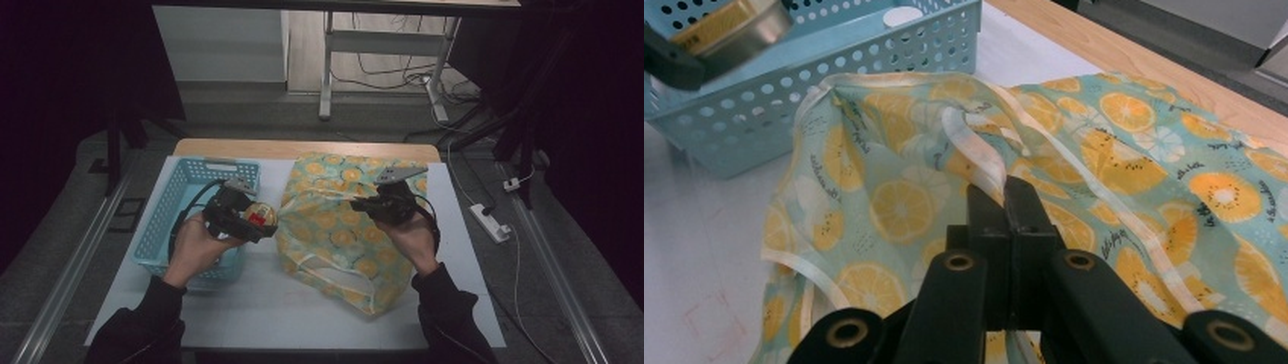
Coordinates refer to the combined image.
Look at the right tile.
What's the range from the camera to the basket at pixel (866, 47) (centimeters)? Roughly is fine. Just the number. 29
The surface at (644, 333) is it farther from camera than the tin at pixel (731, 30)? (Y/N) Y
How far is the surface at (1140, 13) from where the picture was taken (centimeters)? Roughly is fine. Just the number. 161
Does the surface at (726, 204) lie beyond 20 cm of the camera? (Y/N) Y
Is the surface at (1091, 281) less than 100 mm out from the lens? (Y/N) Y
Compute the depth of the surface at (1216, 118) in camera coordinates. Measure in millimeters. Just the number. 338
